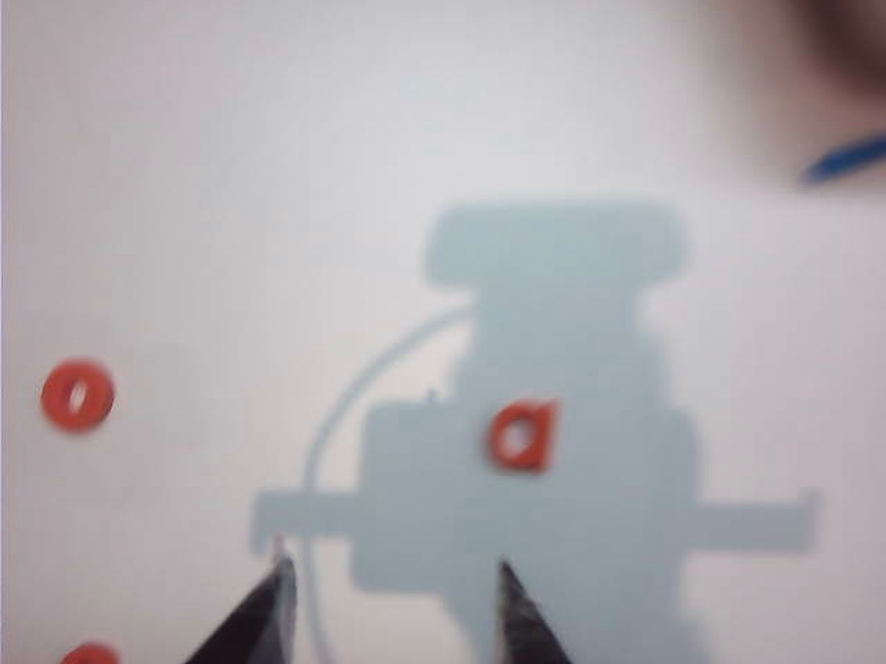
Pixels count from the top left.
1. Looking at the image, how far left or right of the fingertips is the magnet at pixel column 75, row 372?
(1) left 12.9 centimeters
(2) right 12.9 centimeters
(1) left 12.9 centimeters
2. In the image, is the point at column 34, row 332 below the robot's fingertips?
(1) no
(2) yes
(1) no
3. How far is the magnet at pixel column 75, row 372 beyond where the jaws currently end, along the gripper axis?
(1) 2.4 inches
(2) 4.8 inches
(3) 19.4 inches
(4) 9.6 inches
(2) 4.8 inches
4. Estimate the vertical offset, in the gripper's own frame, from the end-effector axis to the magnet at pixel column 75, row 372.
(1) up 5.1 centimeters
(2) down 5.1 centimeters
(2) down 5.1 centimeters
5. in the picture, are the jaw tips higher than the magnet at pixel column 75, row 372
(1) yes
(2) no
(2) no
